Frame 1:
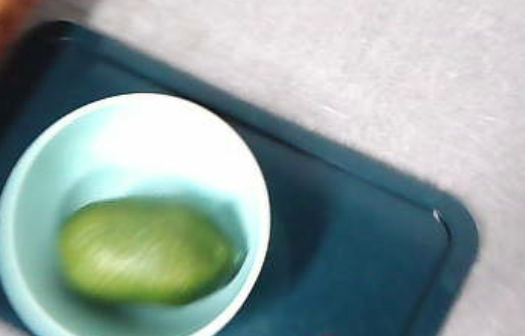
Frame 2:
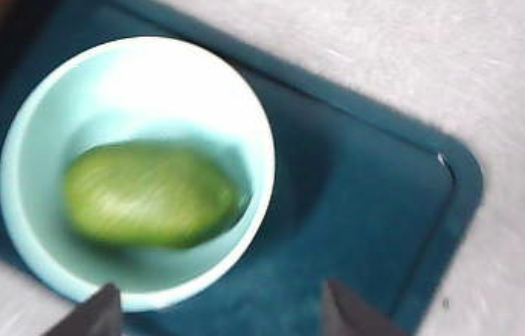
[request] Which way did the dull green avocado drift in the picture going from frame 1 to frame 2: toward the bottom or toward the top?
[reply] toward the top
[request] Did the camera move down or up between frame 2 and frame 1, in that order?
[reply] up
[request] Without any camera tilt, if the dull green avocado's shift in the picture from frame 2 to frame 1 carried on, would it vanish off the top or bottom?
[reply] bottom
